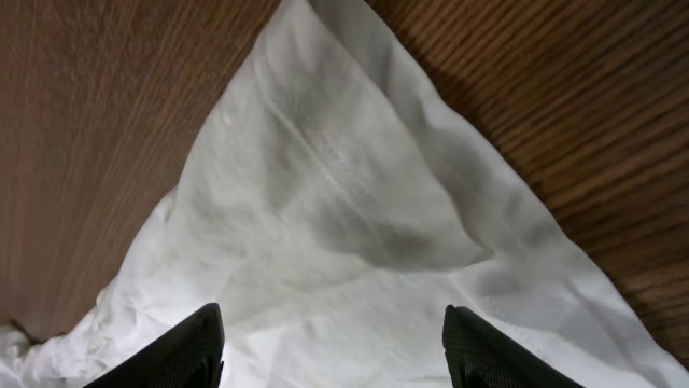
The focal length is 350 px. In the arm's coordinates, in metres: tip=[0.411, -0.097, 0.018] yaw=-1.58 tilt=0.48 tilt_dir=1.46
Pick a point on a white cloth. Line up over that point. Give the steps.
White cloth: at (348, 219)
Where the gripper would land: (377, 271)
Gap right in the image ≈ -0.011 m
Gap up in the image ≈ 0.017 m
Image right, in the arm's axes = (cos(yaw), sin(yaw)) = (cos(-1.58), sin(-1.58)) = (-0.009, -1.000)
Image up, in the arm's axes = (-sin(yaw), cos(yaw)) = (1.000, -0.009)
Move = gap right × image right + gap up × image up = -0.011 × (-0.009, -1.000) + 0.017 × (1.000, -0.009) = (0.017, 0.011) m
Target = tip + move = (0.411, -0.097) + (0.017, 0.011) = (0.428, -0.086) m
Distance to move = √(0.017² + 0.011²) = 0.02025 m
Lined up already (within 0.02 m)? 0.02025 ≥ 0.02, so no
